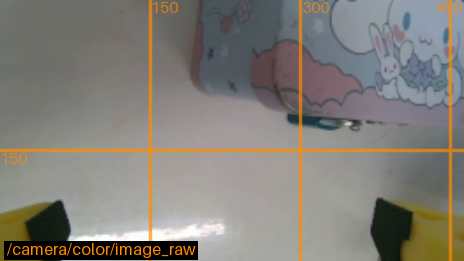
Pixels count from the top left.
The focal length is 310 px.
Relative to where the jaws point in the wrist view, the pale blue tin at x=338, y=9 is 2.0 in up.
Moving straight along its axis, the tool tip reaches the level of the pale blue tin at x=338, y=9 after 2.1 in.
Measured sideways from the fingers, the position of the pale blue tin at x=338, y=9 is 1.8 in right.
